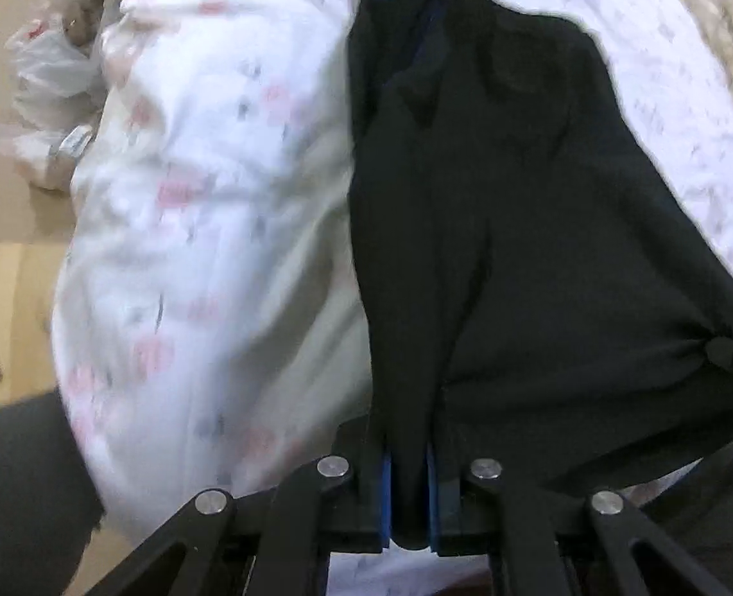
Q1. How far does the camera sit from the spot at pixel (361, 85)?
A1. 21.5 cm

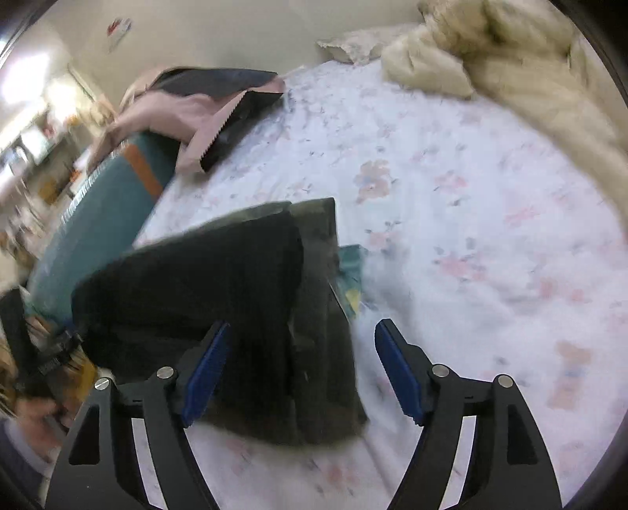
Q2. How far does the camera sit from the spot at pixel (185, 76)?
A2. 55.3 cm

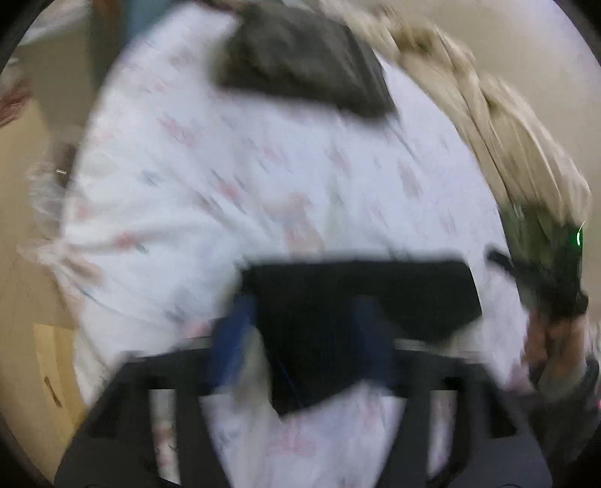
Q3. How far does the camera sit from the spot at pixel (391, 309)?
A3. 19.0 cm

